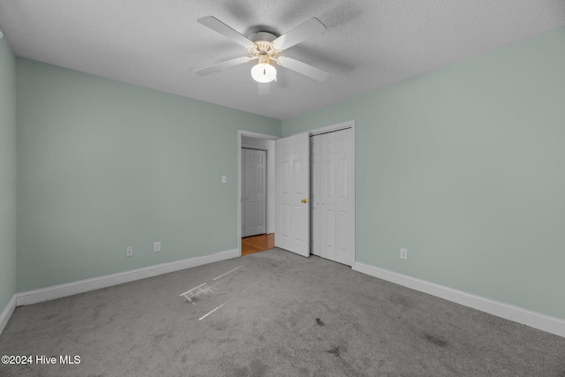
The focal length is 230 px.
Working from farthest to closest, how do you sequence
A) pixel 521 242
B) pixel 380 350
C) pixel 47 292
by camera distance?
pixel 47 292
pixel 521 242
pixel 380 350

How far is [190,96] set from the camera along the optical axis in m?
3.34

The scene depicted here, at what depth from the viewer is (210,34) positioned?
1.93 metres

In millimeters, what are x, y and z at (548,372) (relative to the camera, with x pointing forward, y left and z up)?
(1490, -1711, -1181)

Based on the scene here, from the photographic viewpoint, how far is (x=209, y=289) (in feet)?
8.72

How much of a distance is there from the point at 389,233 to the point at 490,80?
6.04 feet

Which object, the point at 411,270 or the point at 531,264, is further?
the point at 411,270

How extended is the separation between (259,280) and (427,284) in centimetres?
191

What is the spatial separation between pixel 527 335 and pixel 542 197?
1.11 metres

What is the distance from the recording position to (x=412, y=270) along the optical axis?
269 centimetres

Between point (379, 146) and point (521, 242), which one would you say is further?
point (379, 146)

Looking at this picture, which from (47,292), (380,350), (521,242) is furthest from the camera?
(47,292)

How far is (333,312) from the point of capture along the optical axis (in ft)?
7.07

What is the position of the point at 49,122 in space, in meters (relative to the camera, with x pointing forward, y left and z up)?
(2.41, 2.42, 0.69)

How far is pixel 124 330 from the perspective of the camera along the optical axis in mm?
1892

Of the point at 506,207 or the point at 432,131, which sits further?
the point at 432,131

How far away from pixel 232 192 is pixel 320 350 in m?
2.66

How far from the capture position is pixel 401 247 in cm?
280

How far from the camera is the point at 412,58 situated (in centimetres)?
230

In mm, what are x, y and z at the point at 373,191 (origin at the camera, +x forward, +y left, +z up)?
(3080, -1214, -35)

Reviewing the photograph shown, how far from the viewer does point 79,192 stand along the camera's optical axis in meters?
2.56

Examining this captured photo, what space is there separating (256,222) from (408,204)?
3.60 meters

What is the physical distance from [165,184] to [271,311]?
216 centimetres
